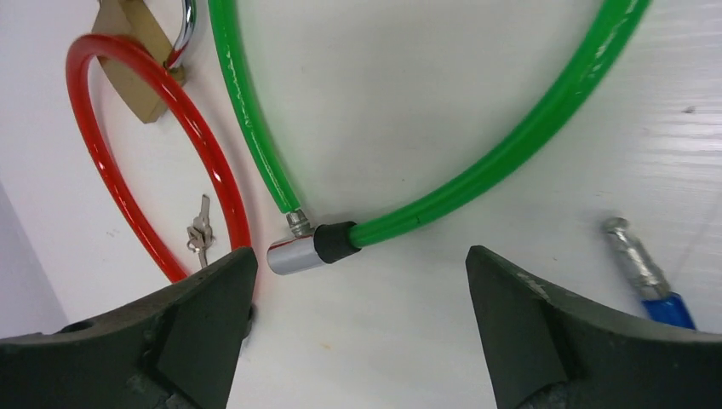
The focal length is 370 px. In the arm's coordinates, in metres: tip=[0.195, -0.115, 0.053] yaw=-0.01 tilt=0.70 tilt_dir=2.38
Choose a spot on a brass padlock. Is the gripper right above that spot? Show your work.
Brass padlock: pixel (123, 19)
Where the gripper would land: (400, 219)
Offset right in the picture: about -0.177 m
Offset up in the picture: about 0.091 m
Picture right, in the arm's axes = (cos(yaw), sin(yaw)) = (cos(-0.01), sin(-0.01)) = (1.000, -0.010)
Picture up, in the arm's axes = (-sin(yaw), cos(yaw)) = (0.010, 1.000)
Move = offset right * picture right + offset up * picture up = -0.177 * (1.000, -0.010) + 0.091 * (0.010, 1.000) = (-0.176, 0.093) m
New position = tip + move = (0.195, -0.115) + (-0.176, 0.093) = (0.019, -0.022) m
Length of the move = sqrt((-0.176)^2 + 0.093^2) = 0.199 m
Lined up (within 0.02 m)? 0.199 >= 0.02, so no
